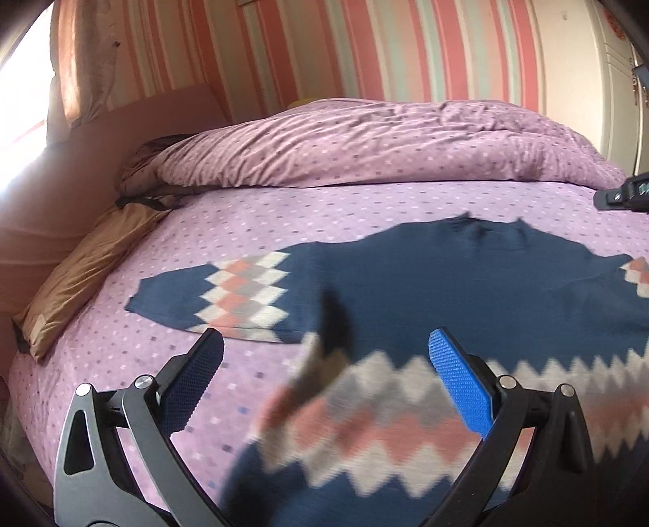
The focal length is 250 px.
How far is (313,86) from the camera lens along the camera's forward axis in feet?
4.221

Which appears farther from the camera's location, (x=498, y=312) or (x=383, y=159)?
(x=383, y=159)

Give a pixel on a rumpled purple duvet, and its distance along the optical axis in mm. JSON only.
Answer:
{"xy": [365, 146], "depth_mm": 577}

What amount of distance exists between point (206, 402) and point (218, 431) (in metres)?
0.042

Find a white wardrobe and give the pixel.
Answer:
[621,81]

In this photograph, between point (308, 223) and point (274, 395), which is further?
point (308, 223)

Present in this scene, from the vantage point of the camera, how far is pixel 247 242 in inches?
19.63

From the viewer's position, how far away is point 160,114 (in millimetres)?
1005

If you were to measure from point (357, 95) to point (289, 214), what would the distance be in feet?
3.863

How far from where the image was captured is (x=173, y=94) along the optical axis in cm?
108.0

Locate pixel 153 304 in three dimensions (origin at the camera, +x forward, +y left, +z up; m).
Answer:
(0.387, 0.319, -0.083)

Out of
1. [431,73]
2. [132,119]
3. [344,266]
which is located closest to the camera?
[344,266]

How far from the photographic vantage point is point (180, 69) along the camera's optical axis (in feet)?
3.729

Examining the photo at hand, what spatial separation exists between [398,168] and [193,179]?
0.644m

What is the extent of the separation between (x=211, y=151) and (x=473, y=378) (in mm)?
849

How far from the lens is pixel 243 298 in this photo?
36.2 centimetres

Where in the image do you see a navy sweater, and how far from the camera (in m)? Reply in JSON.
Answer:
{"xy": [446, 284], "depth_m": 0.305}

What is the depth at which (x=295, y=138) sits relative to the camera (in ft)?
2.080

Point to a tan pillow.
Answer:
(81, 276)

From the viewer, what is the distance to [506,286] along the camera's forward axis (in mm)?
278

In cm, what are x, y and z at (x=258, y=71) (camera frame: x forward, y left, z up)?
(125.8, 43.0, 123.6)
